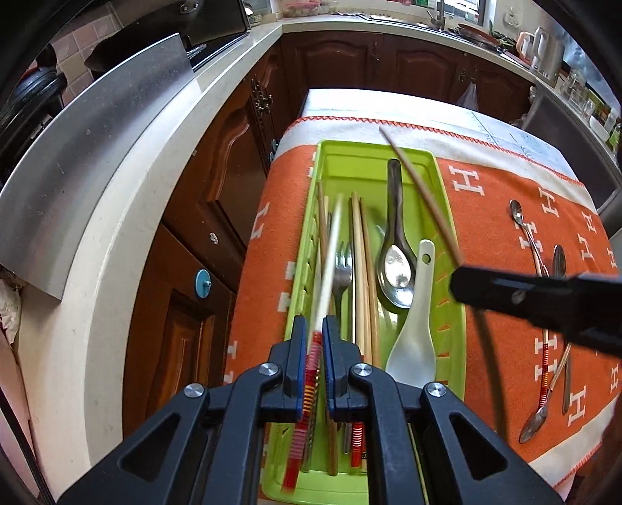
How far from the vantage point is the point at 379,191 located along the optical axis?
0.781 ft

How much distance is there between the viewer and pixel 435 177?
0.631 feet

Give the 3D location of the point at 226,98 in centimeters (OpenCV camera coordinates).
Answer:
(-11.6, -23.0, 25.9)

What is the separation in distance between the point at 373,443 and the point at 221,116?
1.290ft

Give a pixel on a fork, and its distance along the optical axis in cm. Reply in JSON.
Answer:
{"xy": [342, 268], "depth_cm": 18.9}

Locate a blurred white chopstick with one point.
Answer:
(331, 249)

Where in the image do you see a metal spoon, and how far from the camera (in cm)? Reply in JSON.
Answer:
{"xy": [395, 268], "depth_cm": 19.0}

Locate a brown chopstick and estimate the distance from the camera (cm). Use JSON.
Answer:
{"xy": [427, 197], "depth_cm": 20.7}

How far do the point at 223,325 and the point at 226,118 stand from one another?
326mm

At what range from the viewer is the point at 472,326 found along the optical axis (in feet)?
0.564

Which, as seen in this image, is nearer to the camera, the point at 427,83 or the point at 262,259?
the point at 262,259

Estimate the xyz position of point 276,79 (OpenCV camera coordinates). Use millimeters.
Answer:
(-105, -577, 578)

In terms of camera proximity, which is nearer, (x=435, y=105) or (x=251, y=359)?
(x=251, y=359)

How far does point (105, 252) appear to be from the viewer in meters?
0.118

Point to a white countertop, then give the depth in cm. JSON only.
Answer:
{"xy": [156, 155], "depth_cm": 15.7}

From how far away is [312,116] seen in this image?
12.30 inches

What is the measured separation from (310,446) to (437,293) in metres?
0.156

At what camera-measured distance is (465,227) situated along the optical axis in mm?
215

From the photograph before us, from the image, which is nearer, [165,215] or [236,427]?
[236,427]

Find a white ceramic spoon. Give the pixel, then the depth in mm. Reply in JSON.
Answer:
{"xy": [416, 334], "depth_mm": 160}

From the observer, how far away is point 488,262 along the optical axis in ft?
0.641

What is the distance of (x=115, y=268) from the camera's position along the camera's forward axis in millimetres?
122
